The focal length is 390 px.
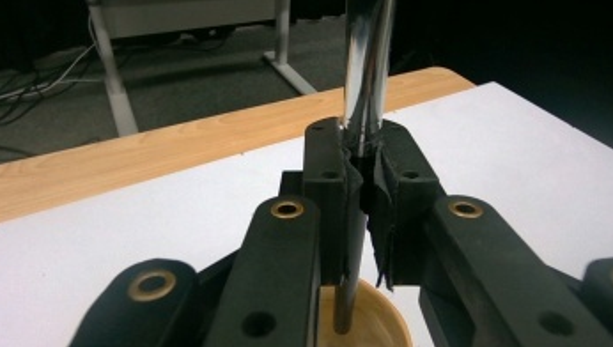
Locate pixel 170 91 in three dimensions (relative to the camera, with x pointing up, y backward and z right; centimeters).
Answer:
(35.2, -166.1, -57.5)

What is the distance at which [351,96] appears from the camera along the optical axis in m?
0.095

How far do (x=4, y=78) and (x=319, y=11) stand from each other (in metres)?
1.594

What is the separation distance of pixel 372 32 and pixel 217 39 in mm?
2173

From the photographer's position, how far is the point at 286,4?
167.7 centimetres

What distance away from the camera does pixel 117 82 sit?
1531 mm

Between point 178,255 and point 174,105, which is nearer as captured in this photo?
point 178,255

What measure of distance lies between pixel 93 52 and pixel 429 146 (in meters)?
1.873

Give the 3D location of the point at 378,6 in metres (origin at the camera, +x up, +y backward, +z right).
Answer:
(0.035, -0.079, 0.015)

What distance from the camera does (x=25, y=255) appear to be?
28.0cm

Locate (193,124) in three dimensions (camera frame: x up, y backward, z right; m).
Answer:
(0.055, -0.442, -0.127)

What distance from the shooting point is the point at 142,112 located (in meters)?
1.526

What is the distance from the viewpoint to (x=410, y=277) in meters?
0.092

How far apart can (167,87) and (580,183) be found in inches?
63.15

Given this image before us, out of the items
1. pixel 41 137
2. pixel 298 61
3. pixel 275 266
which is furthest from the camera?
pixel 298 61

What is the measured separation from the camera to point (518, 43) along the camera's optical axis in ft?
3.063

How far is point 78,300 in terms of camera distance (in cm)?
25.9

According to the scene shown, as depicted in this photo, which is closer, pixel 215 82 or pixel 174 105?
pixel 174 105

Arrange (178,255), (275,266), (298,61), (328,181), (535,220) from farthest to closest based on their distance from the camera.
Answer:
(298,61)
(535,220)
(178,255)
(328,181)
(275,266)

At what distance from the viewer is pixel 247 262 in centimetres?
6.4

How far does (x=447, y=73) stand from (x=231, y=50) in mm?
1603

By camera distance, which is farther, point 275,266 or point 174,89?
point 174,89

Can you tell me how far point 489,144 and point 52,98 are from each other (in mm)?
1723
